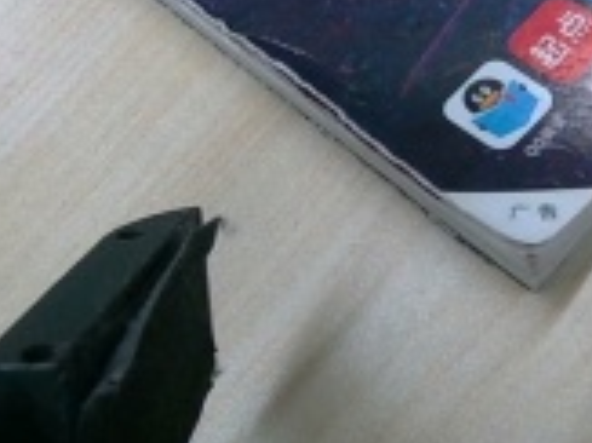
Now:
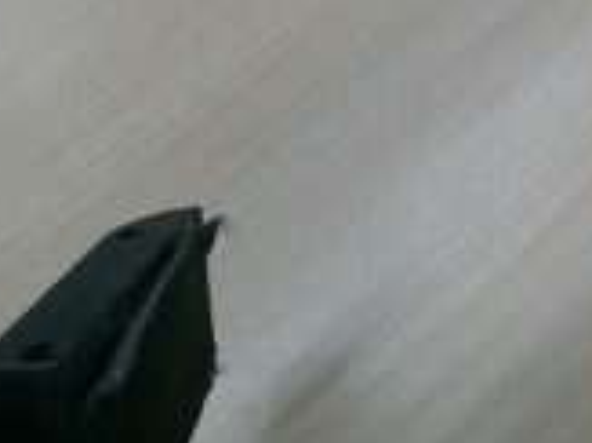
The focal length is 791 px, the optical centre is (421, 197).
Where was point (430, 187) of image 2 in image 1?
[237, 213]
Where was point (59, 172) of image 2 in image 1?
out of view
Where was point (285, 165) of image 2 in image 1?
[92, 211]
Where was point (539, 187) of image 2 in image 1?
[349, 195]
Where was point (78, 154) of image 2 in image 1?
out of view
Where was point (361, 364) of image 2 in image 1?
hidden
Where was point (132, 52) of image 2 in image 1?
out of view
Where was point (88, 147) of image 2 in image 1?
out of view
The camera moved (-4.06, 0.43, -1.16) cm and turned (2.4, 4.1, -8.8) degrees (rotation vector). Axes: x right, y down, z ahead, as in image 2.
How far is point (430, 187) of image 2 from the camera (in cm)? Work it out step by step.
In image 1: (237, 213)
Lens distortion: small
With the camera's turn undone = (237, 213) rotated by (-2.4, -4.1, 8.8) degrees = (173, 213)
Parallax in x = 173 - 430 = -257 px
Pixels from centre = 173 - 421 = -248 px
Depth = (focal length * move right - pixels from centre * move ahead) / parallax = (791 * (-4.06) - (-248) * (-1.16)) / (-257) = (-3211.46 - 287.68) / (-257) = -3499.14 / (-257) = 13.6 cm
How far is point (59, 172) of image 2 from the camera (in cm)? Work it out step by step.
In image 1: out of view, so can't triangulate
Estimated depth ~ 14.1 cm
